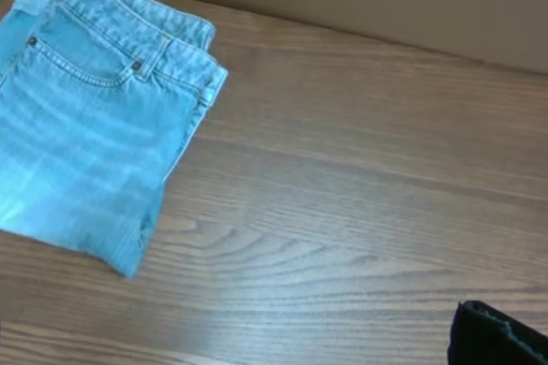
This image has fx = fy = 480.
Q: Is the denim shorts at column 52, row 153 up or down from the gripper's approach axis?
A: down
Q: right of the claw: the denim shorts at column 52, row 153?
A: no
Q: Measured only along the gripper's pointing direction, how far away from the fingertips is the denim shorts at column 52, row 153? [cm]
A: 33.4
